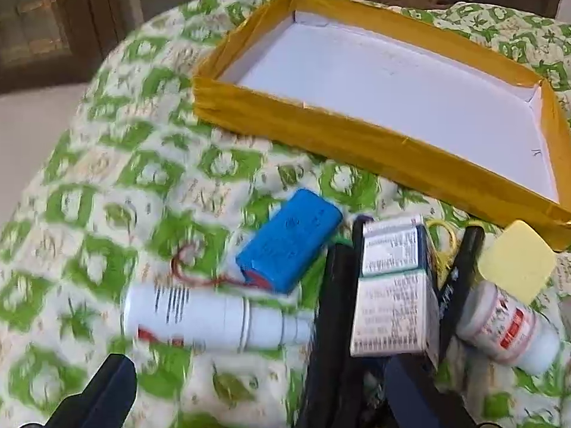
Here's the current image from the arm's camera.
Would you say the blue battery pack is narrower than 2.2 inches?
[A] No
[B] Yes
[B]
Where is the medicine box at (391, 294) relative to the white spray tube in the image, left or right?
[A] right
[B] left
[A]
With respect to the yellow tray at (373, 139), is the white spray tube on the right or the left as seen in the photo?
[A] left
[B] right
[A]
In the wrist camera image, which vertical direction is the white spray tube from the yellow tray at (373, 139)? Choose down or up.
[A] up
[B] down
[B]
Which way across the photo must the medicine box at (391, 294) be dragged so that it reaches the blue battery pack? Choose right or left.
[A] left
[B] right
[A]
